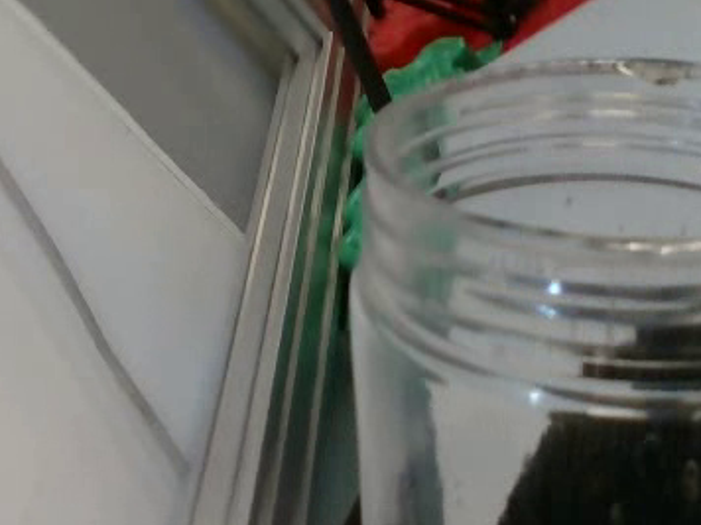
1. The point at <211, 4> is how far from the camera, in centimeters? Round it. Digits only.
113
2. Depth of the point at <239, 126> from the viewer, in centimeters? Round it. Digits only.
106
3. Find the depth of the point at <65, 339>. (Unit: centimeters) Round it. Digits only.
75
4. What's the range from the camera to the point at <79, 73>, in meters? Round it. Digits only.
0.89
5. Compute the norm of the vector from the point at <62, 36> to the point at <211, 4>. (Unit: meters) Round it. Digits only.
0.25
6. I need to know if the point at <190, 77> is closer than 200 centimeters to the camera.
Yes.
